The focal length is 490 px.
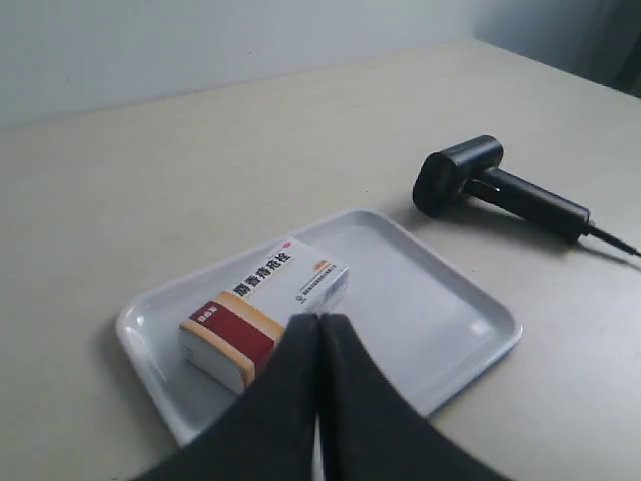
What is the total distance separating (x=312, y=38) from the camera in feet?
2.399

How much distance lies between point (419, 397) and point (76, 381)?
22.2 centimetres

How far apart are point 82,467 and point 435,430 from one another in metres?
0.276

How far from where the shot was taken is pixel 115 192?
0.491 m

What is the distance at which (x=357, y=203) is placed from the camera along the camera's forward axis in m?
0.498

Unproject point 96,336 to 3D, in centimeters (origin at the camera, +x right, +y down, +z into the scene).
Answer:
(-15.7, 8.3, 35.2)

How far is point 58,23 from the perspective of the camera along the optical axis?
0.509 metres

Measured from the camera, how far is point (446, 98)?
0.727 meters

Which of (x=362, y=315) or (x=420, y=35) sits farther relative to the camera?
(x=420, y=35)

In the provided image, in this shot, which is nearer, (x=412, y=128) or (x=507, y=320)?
(x=507, y=320)

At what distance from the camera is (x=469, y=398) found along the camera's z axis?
0.326 metres

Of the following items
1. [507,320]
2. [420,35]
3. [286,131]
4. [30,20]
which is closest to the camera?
[507,320]

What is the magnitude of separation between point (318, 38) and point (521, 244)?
0.444 metres

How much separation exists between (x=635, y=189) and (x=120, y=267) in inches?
21.03

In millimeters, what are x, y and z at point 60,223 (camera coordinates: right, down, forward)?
(-233, 5, 448)

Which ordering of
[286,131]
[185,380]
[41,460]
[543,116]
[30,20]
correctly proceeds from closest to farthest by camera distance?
[41,460] → [185,380] → [30,20] → [286,131] → [543,116]

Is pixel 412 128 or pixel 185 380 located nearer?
pixel 185 380

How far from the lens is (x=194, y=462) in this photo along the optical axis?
0.061m

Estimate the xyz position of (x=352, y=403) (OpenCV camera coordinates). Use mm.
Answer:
(5, 29, 78)

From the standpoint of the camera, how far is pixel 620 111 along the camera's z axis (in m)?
0.720

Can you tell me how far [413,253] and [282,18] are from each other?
1.346 ft

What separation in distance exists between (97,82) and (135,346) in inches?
14.03

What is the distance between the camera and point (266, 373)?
0.087m
